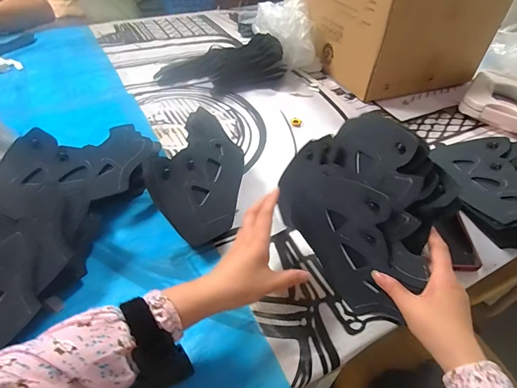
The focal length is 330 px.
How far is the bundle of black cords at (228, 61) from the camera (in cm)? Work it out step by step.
Endpoints: (158, 84), (282, 46)
True span ≈ 29.0 cm
Span in the image = √((282 − 158)² + (84 − 46)²) = 130 px
Distance from the camera = focal length × true span / span in the image = 330 × 29.0 / 130 = 73.6 cm
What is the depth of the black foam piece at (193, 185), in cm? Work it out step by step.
Endpoints: (151, 157), (216, 238)
True span ≈ 15.5 cm
Span in the image = √((216 − 151)² + (238 − 157)²) = 104 px
Distance from the camera = focal length × true span / span in the image = 330 × 15.5 / 104 = 49.2 cm
